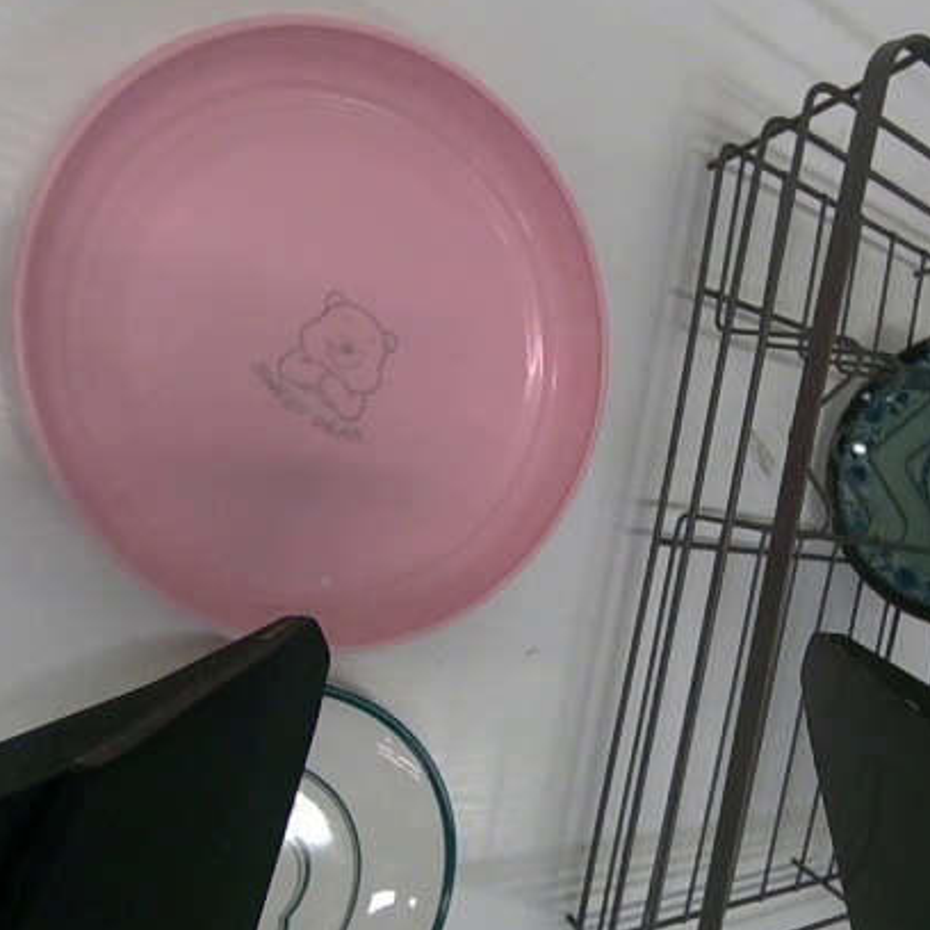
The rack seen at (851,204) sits 0.30 m from the camera.
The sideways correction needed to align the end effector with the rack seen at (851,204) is 0.09 m to the right.
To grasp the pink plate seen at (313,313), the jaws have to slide left.
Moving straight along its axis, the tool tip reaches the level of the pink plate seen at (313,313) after 0.16 m.
